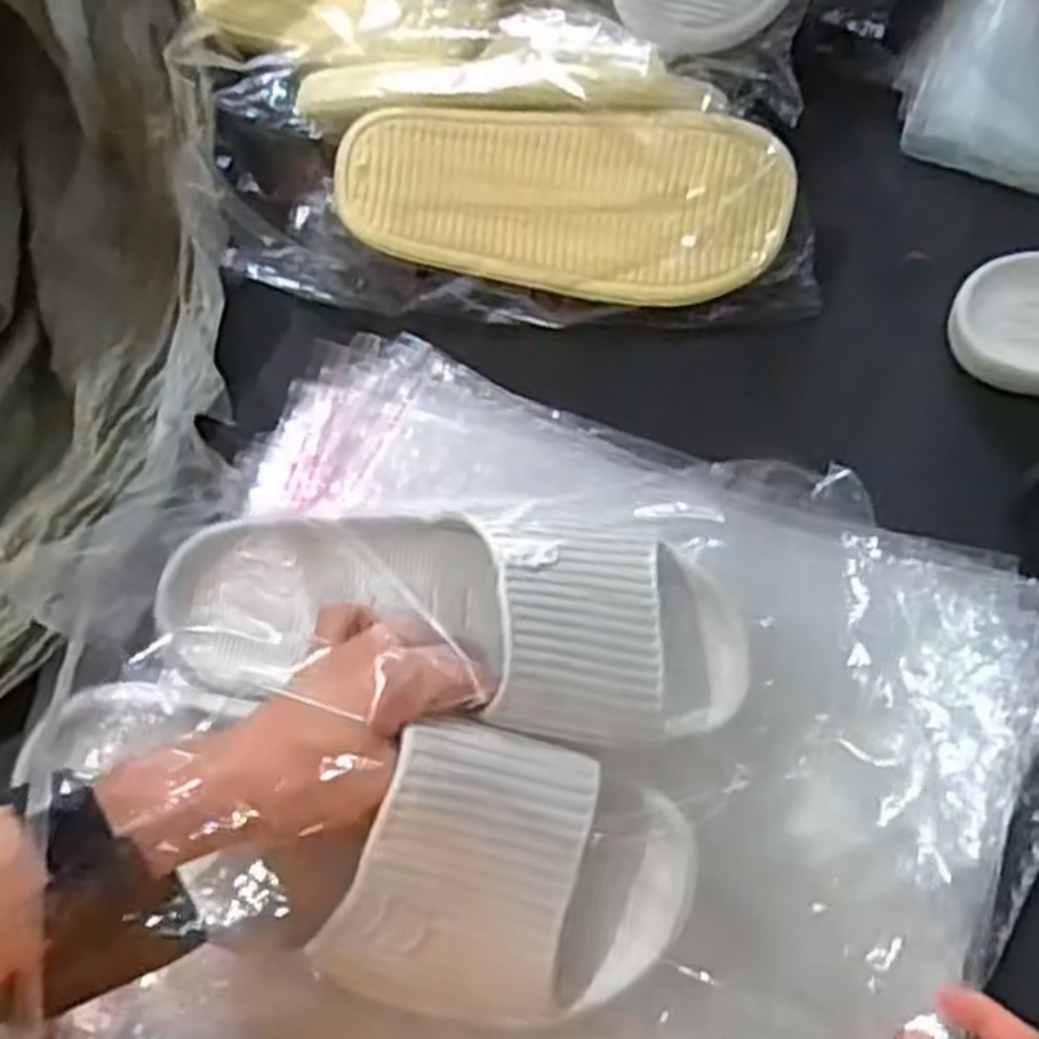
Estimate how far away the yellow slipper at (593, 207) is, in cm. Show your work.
Edge pixels: (335, 204), (795, 210)
Real size across the line of sight ≈ 27.0 cm
Size in pixels = √((795 − 335)² + (210 − 204)²) = 460 px
Focal length ≈ 1020 px
Depth = focal length × real size ÷ size in pixels = 1020 × 27.0 ÷ 460 = 59.9 cm
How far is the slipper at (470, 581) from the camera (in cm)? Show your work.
Edge pixels: (156, 595), (750, 650)
Real size across the line of sight ≈ 26.2 cm
Size in pixels = √((750 − 156)² + (650 − 595)²) = 597 px
Depth = focal length × real size ÷ size in pixels = 1020 × 26.2 ÷ 597 = 44.8 cm
